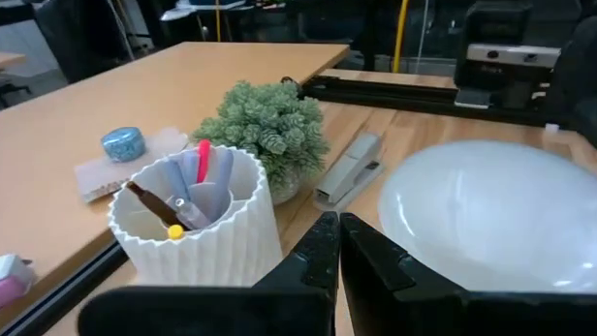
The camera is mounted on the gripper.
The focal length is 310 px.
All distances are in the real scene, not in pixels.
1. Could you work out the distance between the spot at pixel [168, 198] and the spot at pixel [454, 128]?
approx. 0.431 m
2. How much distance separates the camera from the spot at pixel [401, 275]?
approx. 0.062 m
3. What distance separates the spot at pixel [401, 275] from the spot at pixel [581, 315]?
approx. 0.031 m
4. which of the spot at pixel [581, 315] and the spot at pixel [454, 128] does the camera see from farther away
the spot at pixel [454, 128]
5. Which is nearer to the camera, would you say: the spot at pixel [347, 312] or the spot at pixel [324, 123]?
the spot at pixel [347, 312]
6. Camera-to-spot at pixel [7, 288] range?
approx. 0.310 m
